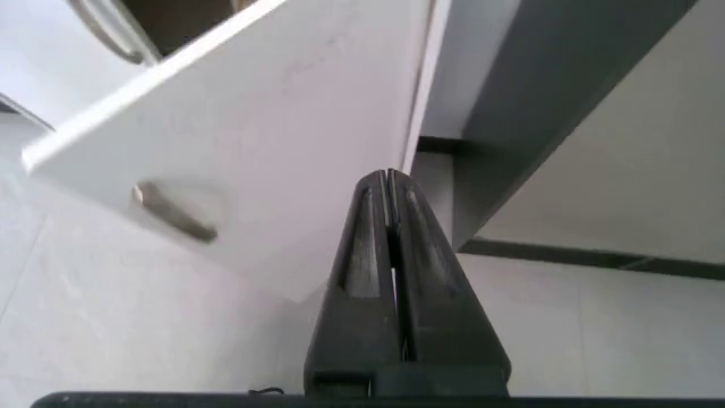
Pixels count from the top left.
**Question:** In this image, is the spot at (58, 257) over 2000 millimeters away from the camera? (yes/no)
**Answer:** no

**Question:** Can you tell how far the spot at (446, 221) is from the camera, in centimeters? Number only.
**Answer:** 109

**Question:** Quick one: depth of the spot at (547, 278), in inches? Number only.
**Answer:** 39

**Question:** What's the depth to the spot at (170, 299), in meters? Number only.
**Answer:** 1.02

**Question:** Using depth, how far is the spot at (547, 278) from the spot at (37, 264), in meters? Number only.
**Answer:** 1.43

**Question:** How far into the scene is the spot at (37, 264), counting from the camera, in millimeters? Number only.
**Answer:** 1068

